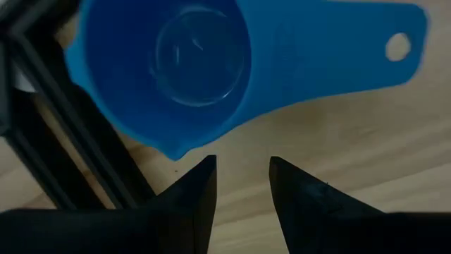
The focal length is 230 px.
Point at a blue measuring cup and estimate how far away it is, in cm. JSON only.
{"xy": [185, 65], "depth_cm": 13.4}
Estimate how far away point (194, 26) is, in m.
0.125
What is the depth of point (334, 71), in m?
0.081
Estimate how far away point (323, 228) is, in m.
0.062
